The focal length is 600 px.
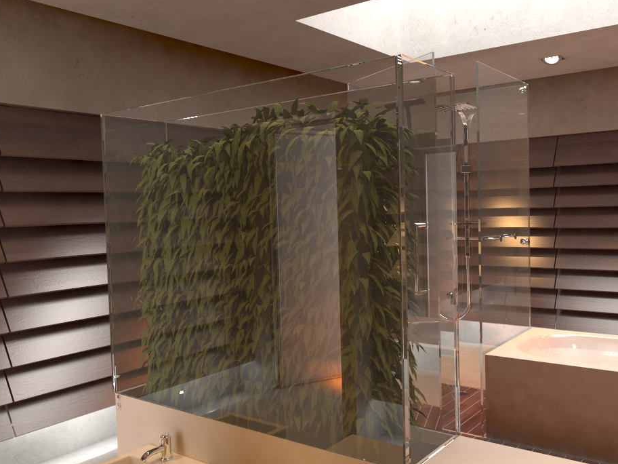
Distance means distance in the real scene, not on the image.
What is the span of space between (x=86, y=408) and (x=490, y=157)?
285 cm

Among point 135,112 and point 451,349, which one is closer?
point 451,349

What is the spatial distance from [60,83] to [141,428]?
2119 millimetres

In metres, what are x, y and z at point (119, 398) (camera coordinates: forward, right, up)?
(2.59, -0.82, -0.72)

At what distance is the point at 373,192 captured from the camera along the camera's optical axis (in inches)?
69.4

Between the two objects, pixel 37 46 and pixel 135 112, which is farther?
pixel 37 46

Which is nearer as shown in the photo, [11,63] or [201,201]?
[201,201]

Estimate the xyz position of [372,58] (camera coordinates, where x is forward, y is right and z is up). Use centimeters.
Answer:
(453, 48, 131)

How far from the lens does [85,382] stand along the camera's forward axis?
3.59 meters

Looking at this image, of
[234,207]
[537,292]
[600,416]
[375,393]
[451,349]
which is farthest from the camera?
[537,292]

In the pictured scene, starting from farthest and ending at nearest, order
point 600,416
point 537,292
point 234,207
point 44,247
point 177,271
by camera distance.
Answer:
point 537,292 → point 44,247 → point 600,416 → point 177,271 → point 234,207

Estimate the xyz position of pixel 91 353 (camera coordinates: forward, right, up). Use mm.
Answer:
(3701, -1334, -747)

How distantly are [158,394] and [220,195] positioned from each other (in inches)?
34.6

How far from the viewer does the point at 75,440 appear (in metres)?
3.72

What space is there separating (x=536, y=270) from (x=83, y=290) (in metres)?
4.13

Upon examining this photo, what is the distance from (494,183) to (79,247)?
99.3 inches

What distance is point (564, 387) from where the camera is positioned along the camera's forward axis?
3.25m

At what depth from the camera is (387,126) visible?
1722 mm

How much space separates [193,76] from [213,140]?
237 cm

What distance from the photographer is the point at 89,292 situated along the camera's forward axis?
145 inches

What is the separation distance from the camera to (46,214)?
11.2ft

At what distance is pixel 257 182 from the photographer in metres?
2.04

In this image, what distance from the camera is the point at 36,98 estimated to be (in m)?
3.43
